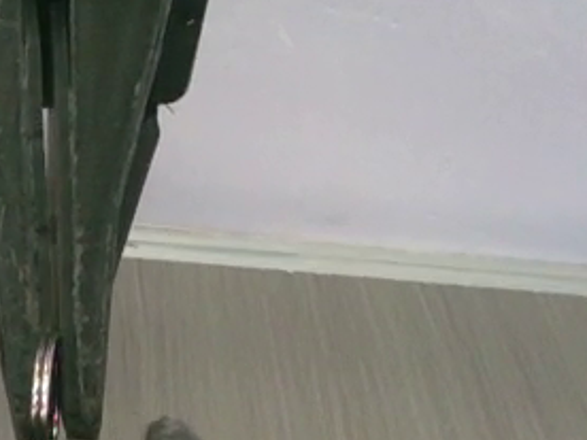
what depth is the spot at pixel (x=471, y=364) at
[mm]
713 mm, roughly.

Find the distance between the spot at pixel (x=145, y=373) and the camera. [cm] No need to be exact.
The camera is 62 cm from the spot at pixel (x=145, y=373).

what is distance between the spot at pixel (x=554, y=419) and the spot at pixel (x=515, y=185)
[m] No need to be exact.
About 0.22 m, straight-line.

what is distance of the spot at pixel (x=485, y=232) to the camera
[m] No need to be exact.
Estimated at 0.87 m.

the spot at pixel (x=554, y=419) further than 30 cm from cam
yes

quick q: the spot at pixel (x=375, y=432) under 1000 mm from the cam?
yes

